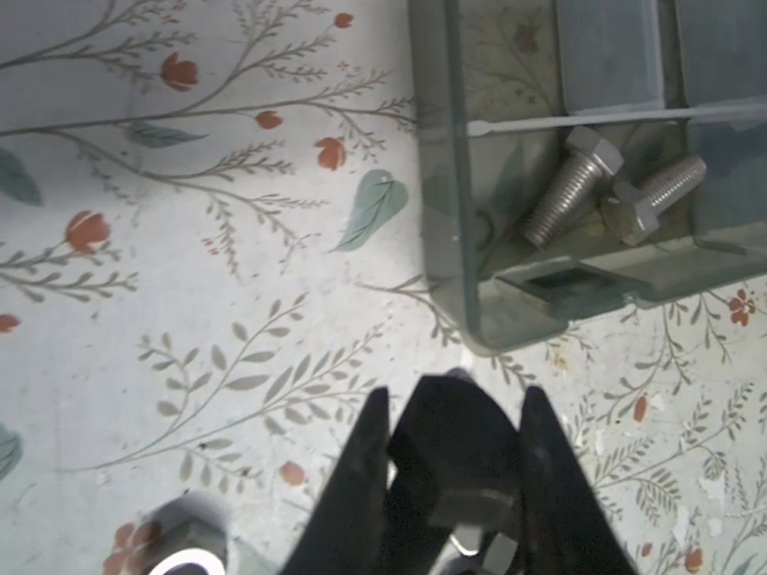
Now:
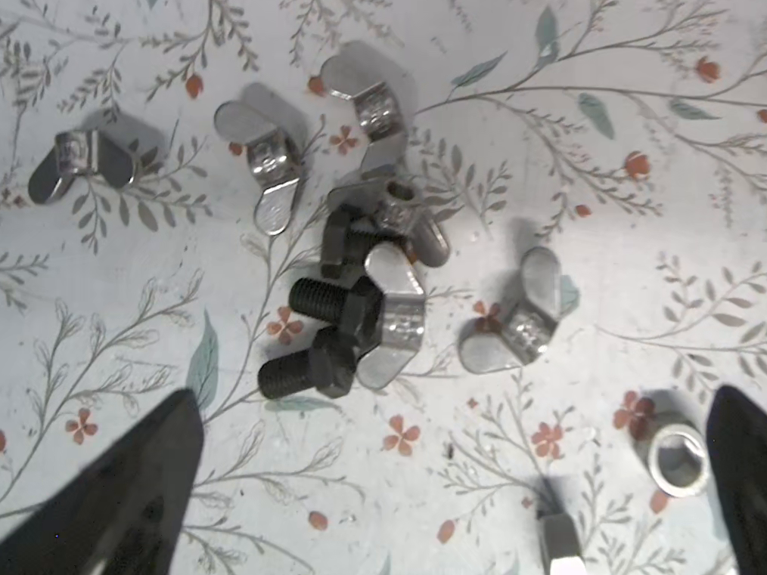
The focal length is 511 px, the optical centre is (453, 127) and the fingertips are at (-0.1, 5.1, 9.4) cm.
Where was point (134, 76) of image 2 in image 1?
out of view
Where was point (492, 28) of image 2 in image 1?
out of view
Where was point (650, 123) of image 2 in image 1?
[101, 166]
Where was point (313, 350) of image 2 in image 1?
out of view
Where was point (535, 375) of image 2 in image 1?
out of view
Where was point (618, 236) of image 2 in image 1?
[72, 338]
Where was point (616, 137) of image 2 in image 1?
[46, 199]
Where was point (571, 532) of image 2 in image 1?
out of view
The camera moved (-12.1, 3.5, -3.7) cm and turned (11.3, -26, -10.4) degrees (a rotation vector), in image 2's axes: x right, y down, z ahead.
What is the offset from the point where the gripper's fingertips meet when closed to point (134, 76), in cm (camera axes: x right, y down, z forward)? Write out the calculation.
Match in image 1: out of view, so can't triangulate
Depth by eye ≈ 23.2 cm
Right of the camera ≈ -14.6 cm
Down from the camera ≈ -2.2 cm
From the fingertips = (right, down, depth) − fingertips = (-14.6, -2.2, 23.2) − (-0.1, 5.1, 9.4) = (-14.5, -7.3, 13.8) cm
Between the fingers? no
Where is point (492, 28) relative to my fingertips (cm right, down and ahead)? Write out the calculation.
Match in image 1: out of view, so can't triangulate
Depth by eye ≈ 23.5 cm
Right of the camera ≈ 1.8 cm
Down from the camera ≈ -4.3 cm
From the fingertips = (right, down, depth) − fingertips = (1.8, -4.3, 23.5) − (-0.1, 5.1, 9.4) = (1.9, -9.4, 14.1) cm
Between the fingers? no
